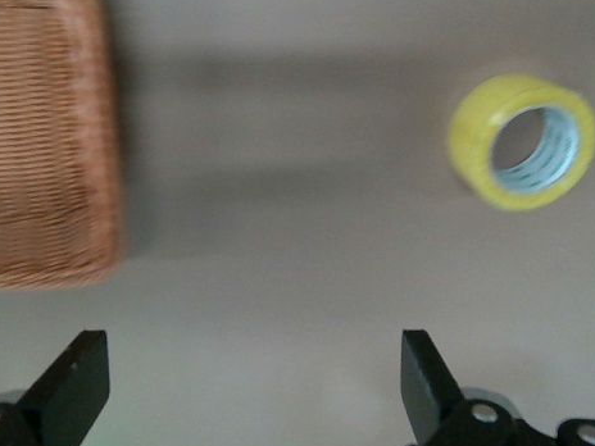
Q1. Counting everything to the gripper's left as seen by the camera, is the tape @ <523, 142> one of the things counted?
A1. No

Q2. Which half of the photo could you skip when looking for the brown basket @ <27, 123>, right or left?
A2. Right

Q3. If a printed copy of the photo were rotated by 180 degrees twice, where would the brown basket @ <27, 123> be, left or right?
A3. Left

